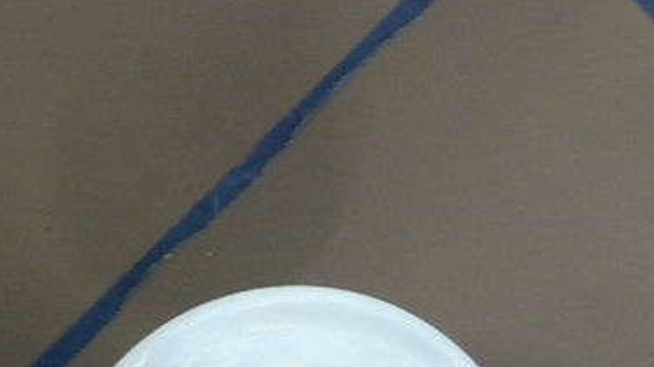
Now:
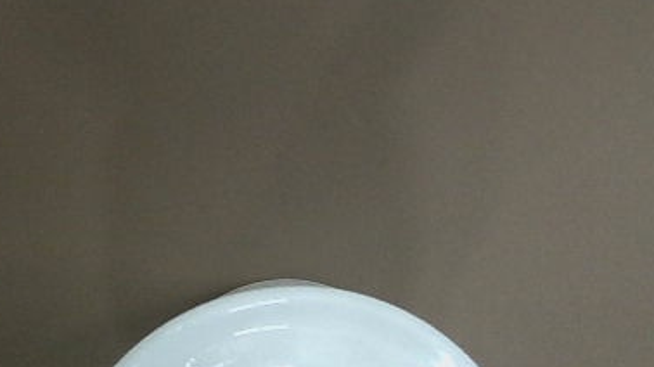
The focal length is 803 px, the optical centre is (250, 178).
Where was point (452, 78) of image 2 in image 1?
[640, 337]
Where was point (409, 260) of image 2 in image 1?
out of view
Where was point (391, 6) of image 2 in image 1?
[582, 267]
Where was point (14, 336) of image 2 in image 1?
out of view
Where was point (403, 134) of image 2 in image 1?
out of view
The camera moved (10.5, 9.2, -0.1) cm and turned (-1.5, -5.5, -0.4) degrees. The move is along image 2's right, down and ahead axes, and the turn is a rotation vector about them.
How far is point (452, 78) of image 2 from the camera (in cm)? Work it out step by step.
Match in image 1: (640, 337)
Lens distortion: small
Corrected for the turn = (640, 337) rotated by (1.5, 5.5, 0.4) degrees = (737, 326)
Shift in x = 737 − 452 = 285 px
Pixels from centre = 737 − 250 = 487 px
Depth = (focal length × move right − pixels from centre × move ahead) / shift = (803 × 10.5 − 487 × (-0.1)) / 285 = (8431.5 − (-48.7)) / 285 = 8480.2 / 285 = 29.8 cm
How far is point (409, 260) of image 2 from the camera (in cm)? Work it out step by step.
Match in image 1: out of view, so can't triangulate
Depth ≈ 29.7 cm
